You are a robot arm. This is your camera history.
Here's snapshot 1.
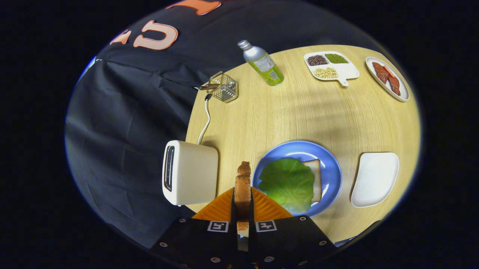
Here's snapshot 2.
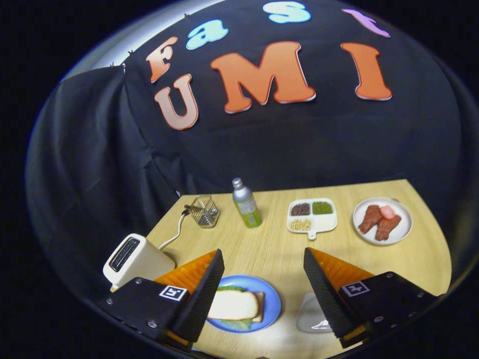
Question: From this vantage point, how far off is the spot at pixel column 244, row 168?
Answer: approximately 0.786 meters

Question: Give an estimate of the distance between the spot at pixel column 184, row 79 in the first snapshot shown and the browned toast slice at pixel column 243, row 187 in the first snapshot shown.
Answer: approximately 1.053 meters

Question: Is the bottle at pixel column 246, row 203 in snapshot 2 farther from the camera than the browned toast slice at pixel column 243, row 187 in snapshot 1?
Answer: yes

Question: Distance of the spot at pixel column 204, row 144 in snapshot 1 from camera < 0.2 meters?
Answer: no

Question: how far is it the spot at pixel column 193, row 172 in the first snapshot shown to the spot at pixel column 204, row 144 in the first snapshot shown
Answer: approximately 0.200 meters

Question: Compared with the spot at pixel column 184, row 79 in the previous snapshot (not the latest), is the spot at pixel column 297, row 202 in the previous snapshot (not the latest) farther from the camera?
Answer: no

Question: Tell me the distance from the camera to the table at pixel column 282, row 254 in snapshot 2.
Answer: approximately 0.408 meters

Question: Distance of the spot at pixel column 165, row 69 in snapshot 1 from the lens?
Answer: approximately 0.662 meters

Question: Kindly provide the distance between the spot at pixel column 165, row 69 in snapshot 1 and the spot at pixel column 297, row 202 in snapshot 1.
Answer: approximately 1.153 meters

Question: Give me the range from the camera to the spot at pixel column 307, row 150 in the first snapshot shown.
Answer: approximately 0.244 meters

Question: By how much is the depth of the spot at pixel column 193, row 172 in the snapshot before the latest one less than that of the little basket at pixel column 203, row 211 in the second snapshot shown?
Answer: 0.255 meters

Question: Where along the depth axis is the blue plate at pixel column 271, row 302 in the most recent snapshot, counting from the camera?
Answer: approximately 0.265 meters

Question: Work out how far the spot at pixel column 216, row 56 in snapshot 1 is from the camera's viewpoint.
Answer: approximately 0.580 meters

